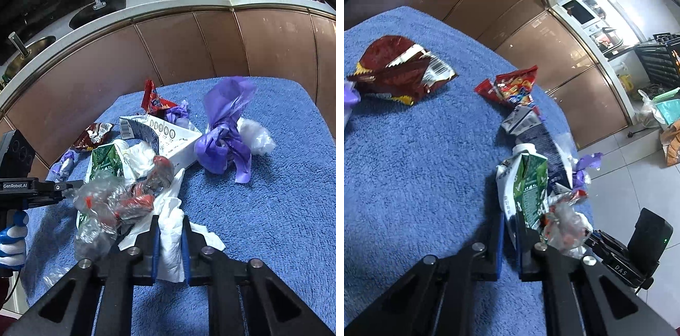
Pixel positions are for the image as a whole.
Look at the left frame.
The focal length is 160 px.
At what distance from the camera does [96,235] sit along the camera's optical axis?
107mm

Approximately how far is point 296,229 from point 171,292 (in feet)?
0.377

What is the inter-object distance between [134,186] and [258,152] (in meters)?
0.116

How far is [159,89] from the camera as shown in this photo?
43.1 cm

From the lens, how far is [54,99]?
1.357ft

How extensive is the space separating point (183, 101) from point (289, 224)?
0.251 meters

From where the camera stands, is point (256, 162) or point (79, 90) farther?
point (79, 90)

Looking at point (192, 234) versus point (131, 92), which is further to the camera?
point (131, 92)

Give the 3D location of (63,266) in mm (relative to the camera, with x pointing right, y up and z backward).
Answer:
(-142, -127, -147)

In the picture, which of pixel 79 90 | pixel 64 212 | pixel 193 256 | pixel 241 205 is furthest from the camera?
pixel 79 90

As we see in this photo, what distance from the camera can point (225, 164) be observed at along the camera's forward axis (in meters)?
0.147

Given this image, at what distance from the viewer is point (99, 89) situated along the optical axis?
1.605 feet

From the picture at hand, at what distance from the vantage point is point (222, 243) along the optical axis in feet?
0.339

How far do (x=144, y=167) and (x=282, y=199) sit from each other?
0.137 m

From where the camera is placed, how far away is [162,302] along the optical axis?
3.68 inches

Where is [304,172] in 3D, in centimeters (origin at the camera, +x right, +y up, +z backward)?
(13.9, -0.1, -11.9)

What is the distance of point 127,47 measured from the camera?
1.473ft
